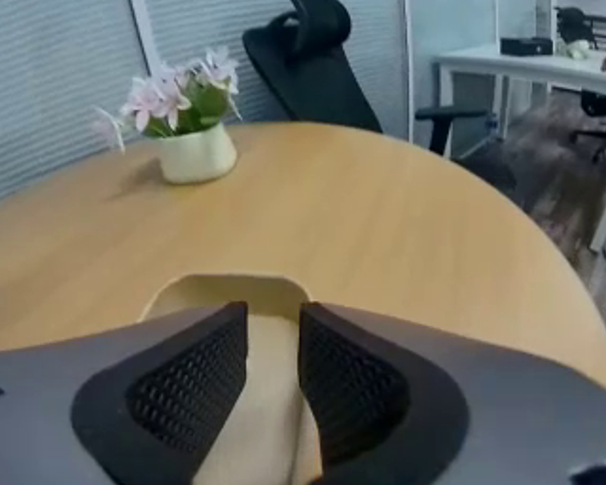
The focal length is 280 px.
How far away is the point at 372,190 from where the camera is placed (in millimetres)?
341

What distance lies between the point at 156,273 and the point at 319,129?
0.409 metres

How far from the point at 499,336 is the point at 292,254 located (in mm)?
180

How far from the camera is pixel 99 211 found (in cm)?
38.3

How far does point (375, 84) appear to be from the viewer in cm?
103.1

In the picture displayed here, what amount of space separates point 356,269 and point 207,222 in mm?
184

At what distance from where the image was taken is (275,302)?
211 mm

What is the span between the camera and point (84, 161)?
0.588m

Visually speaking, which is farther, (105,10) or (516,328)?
(105,10)

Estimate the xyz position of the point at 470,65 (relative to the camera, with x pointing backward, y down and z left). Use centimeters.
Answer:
(-102.0, -74.2, -77.9)

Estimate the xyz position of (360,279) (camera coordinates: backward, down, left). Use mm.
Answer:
(-242, 31, -47)

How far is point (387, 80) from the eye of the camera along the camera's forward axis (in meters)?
1.056

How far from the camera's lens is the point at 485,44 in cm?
133.0

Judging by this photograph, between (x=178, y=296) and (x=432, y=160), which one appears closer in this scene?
(x=178, y=296)

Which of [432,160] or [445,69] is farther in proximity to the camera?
[445,69]

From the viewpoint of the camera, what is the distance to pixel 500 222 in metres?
0.261

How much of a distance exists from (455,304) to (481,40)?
195.4 cm

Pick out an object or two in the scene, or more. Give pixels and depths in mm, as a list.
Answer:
- swivel chair (313,59): 680 mm
- white desk (540,69): 795 mm
